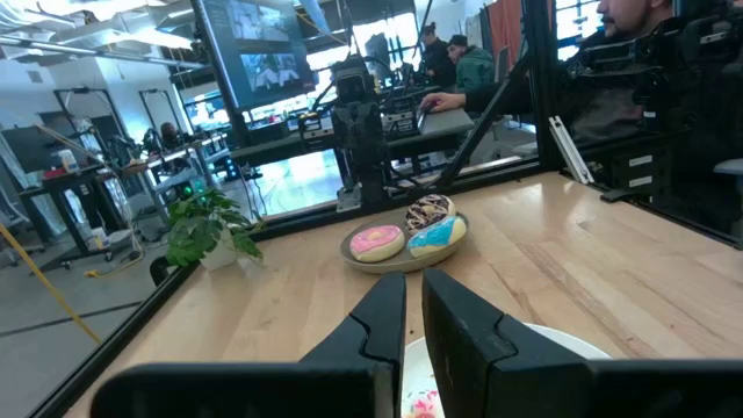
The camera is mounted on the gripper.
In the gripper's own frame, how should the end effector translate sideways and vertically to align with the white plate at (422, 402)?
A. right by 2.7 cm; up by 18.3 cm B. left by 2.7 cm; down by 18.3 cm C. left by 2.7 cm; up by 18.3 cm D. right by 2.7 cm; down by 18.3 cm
D.
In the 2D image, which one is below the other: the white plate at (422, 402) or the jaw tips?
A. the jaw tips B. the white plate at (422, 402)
B.
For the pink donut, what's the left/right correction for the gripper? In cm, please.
left by 0.7 cm
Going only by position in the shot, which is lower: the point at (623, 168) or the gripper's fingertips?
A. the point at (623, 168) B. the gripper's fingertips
B.
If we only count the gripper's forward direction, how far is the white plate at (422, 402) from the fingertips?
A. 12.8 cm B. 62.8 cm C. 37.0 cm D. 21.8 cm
A.
